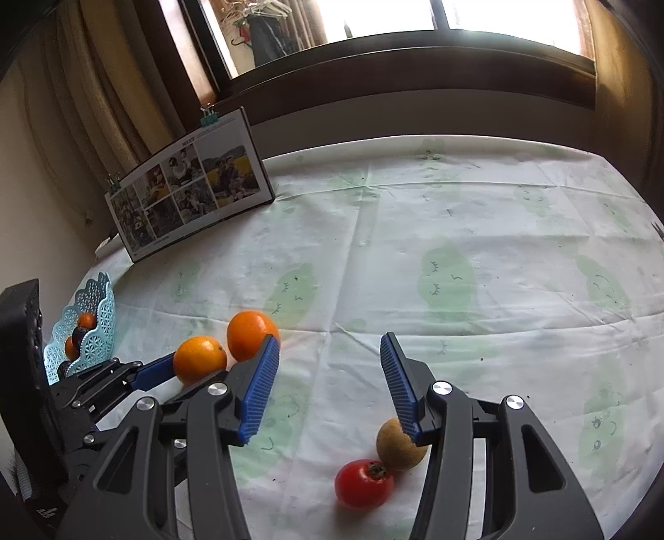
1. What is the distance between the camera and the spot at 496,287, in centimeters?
15.5
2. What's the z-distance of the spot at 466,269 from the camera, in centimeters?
17.3
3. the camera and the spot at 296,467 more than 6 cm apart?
Yep
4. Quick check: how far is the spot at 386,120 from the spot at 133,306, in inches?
25.3
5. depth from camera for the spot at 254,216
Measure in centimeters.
31.7
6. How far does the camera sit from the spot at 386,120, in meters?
0.533
